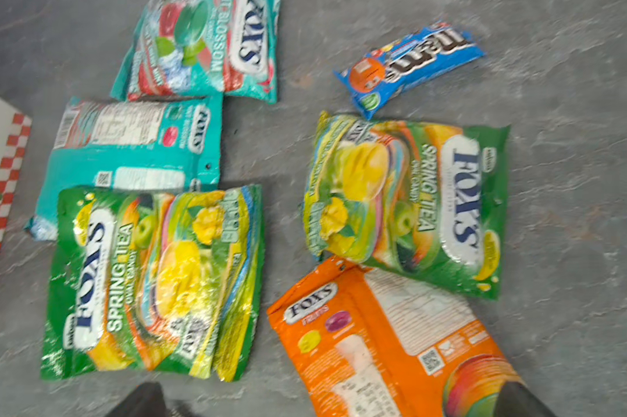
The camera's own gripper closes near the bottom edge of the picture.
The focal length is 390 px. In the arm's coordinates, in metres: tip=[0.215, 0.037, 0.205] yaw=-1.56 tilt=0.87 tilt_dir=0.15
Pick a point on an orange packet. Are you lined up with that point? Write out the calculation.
Orange packet: pixel (401, 365)
Spot straight below the gripper: (366, 374)
Gap right in the picture ≈ 0.021 m
Gap up in the picture ≈ 0.005 m
Picture right, in the arm's axes = (cos(yaw), sin(yaw)) = (cos(-1.56), sin(-1.56)) = (0.011, -1.000)
Picture up, in the arm's axes = (-sin(yaw), cos(yaw)) = (1.000, 0.011)
Move = gap right × picture right + gap up × picture up = 0.021 × (0.011, -1.000) + 0.005 × (1.000, 0.011) = (0.005, -0.021) m
Target = tip + move = (0.215, 0.037) + (0.005, -0.021) = (0.220, 0.016) m
Length of the move = √(0.005² + (-0.021)²) = 0.022 m
Lined up (within 0.02 m)? 0.022 ≥ 0.02, so no
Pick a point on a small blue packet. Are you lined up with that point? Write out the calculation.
Small blue packet: pixel (440, 47)
Spot straight below the gripper: (366, 374)
Gap right in the picture ≈ 0.070 m
Gap up in the picture ≈ 0.228 m
Picture right, in the arm's axes = (cos(yaw), sin(yaw)) = (cos(-1.56), sin(-1.56)) = (0.011, -1.000)
Picture up, in the arm's axes = (-sin(yaw), cos(yaw)) = (1.000, 0.011)
Move = gap right × picture right + gap up × picture up = 0.070 × (0.011, -1.000) + 0.228 × (1.000, 0.011) = (0.229, -0.067) m
Target = tip + move = (0.215, 0.037) + (0.229, -0.067) = (0.444, -0.030) m
Length of the move = √(0.229² + (-0.067)²) = 0.239 m
Lined up (within 0.02 m)? 0.239 ≥ 0.02, so no
